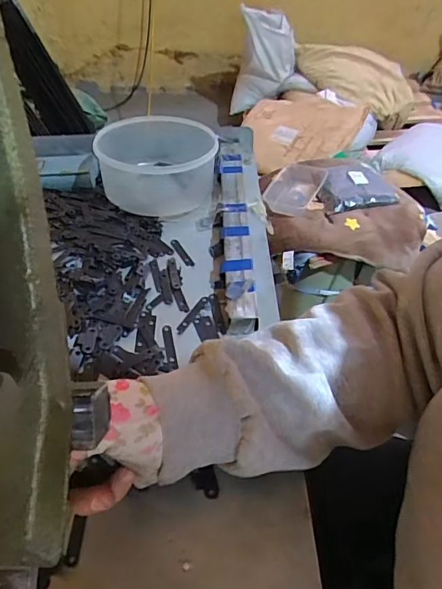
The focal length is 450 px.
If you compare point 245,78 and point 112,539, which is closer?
point 112,539

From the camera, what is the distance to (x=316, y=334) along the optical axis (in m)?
0.342

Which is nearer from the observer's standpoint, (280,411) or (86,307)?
(280,411)

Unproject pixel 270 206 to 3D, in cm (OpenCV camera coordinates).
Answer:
(11.5, -20.2, 104.4)

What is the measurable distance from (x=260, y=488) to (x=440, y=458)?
0.413 feet

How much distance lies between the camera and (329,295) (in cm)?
107.4

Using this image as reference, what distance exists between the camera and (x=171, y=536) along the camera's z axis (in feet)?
1.037

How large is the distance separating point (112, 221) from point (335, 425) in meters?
0.364

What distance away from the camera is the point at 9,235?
0.136m

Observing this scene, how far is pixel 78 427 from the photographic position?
161 millimetres

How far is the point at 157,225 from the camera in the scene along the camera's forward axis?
1.814 ft

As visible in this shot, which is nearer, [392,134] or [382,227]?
[382,227]

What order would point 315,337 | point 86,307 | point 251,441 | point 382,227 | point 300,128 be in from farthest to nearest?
point 300,128, point 382,227, point 86,307, point 315,337, point 251,441

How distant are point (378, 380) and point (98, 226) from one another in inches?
14.58

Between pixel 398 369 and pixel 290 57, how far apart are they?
7.137 feet

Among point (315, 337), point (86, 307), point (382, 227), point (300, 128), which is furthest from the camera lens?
point (300, 128)

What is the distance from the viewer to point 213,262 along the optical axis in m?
0.505

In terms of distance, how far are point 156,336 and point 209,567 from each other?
0.199m

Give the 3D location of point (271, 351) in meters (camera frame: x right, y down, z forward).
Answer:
(0.038, 0.043, 0.341)

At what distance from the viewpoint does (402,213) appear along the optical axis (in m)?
1.028

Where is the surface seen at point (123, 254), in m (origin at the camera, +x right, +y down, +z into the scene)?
(-0.110, -0.045, 0.511)

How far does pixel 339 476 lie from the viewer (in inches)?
17.96

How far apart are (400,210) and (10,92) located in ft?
3.379
